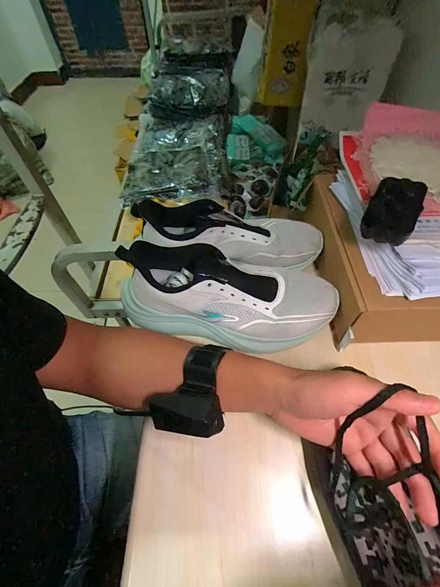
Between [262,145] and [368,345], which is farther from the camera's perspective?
[262,145]

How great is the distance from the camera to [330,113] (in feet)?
2.722

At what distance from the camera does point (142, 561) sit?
0.853 ft

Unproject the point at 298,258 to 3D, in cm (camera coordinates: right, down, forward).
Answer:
(11.2, -5.0, 40.3)

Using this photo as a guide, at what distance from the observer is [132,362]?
0.310 metres

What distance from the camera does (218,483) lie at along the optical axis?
295 mm

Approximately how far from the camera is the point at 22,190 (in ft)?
5.589

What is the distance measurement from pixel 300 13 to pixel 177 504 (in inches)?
46.88

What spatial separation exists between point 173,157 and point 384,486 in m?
1.173

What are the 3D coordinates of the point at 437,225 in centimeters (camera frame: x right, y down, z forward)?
(26.2, -8.1, 33.8)

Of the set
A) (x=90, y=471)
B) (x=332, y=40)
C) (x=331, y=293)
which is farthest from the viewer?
(x=332, y=40)

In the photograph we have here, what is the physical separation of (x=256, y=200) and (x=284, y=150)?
0.309 metres

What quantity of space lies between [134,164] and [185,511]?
44.31 inches

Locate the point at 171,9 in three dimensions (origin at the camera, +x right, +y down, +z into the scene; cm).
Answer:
(-34.7, -201.3, 199.5)

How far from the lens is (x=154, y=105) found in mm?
1269

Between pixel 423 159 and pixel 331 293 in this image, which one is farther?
pixel 423 159

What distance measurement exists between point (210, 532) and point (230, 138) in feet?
4.556

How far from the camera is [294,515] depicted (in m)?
0.282

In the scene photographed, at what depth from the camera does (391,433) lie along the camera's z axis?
0.794 ft

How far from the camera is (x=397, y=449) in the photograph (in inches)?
9.36

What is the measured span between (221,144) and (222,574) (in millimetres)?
1238

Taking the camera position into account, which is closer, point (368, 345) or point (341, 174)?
point (368, 345)

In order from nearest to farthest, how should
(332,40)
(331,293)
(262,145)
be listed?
(331,293) → (332,40) → (262,145)
